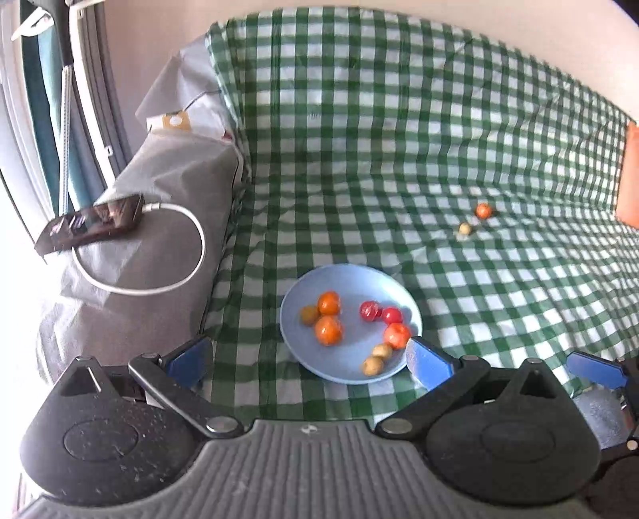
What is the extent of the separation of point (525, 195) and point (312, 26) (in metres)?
0.702

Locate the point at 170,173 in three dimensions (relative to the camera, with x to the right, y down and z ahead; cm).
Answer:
(-20.2, -13.3, 37.7)

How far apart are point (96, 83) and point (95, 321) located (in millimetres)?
811

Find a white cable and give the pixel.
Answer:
[203, 245]

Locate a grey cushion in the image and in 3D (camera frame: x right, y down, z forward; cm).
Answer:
[168,168], at (-21.5, -14.7, 39.1)

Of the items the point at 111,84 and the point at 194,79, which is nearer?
the point at 194,79

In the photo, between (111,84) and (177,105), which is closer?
(177,105)

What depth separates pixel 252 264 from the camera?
1.529ft

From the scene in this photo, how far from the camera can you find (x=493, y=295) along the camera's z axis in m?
0.448

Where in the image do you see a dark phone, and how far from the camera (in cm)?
(90, 228), 27.0 cm

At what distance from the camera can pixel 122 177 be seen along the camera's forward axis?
1.196 ft

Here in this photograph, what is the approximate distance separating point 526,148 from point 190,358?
906 mm

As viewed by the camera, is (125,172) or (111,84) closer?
(125,172)

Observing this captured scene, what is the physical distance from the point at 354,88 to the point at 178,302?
56.5 cm

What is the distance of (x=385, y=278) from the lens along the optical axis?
17.18 inches

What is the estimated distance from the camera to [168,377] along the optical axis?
7.8 centimetres

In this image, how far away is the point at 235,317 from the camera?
1.304ft

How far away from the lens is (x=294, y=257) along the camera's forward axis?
492 millimetres

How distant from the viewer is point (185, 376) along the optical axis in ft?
0.336

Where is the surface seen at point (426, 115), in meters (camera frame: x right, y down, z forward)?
(0.272, -0.358, 0.605)
